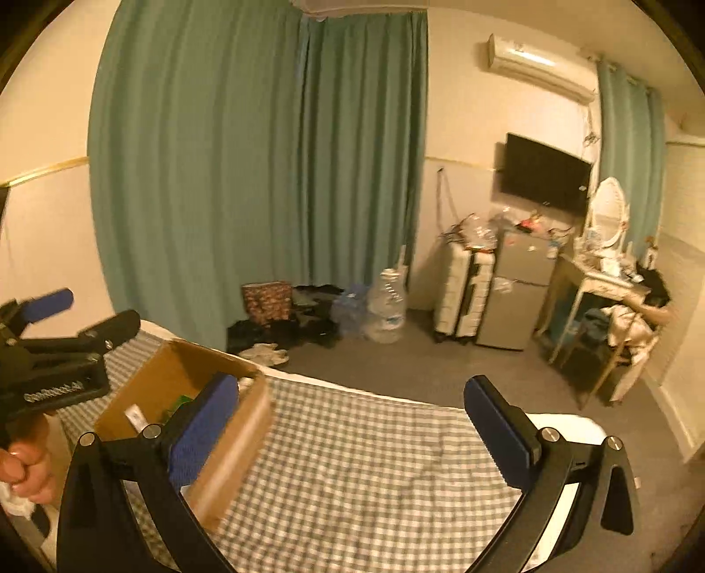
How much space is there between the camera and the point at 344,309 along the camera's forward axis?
5.515ft

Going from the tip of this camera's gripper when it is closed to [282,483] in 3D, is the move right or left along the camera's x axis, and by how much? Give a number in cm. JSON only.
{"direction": "left", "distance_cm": 11.4}

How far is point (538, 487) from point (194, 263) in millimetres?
1296

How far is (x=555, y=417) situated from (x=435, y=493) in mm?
345

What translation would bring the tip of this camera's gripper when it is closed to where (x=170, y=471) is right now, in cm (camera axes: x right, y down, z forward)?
(-5.4, 1.5, -7.7)

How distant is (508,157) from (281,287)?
68.93 inches

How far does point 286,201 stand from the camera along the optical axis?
182.7 cm

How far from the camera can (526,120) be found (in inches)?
49.29

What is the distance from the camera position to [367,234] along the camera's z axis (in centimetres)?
199.1

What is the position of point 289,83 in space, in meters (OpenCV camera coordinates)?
(-0.432, -1.448, 1.408)

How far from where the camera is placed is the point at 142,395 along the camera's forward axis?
0.36 meters

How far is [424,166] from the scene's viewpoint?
163.7cm

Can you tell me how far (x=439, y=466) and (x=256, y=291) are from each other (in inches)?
60.92

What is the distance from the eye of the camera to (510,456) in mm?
67

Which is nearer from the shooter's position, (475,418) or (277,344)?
(475,418)

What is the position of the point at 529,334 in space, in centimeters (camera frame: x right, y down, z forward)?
(115.7, 25.9, 149.3)

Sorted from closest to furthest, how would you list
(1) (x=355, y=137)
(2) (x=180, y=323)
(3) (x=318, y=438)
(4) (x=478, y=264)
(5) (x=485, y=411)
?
1. (5) (x=485, y=411)
2. (3) (x=318, y=438)
3. (2) (x=180, y=323)
4. (4) (x=478, y=264)
5. (1) (x=355, y=137)

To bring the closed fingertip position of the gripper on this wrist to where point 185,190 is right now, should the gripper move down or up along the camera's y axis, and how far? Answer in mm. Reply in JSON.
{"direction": "up", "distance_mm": 483}

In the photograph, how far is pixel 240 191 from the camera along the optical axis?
1336 mm

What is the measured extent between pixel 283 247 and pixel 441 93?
5.218ft

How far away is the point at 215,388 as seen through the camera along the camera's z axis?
0.09 metres

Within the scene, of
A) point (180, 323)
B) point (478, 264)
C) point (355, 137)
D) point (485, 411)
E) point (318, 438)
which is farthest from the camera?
point (355, 137)

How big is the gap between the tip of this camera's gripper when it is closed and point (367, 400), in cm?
42.7

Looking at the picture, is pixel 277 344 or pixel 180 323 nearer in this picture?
pixel 180 323

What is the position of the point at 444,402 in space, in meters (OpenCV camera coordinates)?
(0.465, 0.541, 1.247)

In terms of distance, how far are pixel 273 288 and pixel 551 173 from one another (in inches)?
80.15
